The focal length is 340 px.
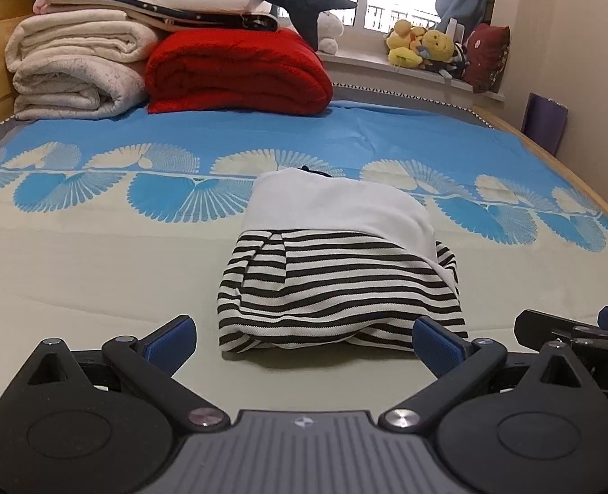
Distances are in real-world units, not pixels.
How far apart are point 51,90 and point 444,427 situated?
124.0 centimetres

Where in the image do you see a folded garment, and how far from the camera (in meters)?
(339, 271), 0.338 meters

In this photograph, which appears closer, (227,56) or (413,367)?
(413,367)

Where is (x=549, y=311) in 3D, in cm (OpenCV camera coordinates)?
(37.9, 10.2, 40.5)

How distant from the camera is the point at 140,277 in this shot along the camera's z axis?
384mm

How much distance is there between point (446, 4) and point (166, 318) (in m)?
2.16

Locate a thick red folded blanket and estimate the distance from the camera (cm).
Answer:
(236, 73), 84.5 cm

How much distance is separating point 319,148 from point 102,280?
0.58 metres

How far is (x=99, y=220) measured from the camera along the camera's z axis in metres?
0.46

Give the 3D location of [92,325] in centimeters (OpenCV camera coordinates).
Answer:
(-23.9, 9.0, 31.4)

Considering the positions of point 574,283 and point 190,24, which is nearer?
point 574,283

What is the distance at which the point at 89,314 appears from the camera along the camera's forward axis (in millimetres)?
325

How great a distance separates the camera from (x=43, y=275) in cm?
35.4

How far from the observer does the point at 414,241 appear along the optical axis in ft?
1.28

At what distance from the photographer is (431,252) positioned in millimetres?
389

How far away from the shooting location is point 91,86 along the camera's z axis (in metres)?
0.78

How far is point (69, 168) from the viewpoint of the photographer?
57.9 centimetres

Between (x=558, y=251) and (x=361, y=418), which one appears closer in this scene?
(x=361, y=418)

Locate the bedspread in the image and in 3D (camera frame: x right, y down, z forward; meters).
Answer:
(91, 280), at (-0.274, 0.045, 0.365)

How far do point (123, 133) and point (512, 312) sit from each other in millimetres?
923
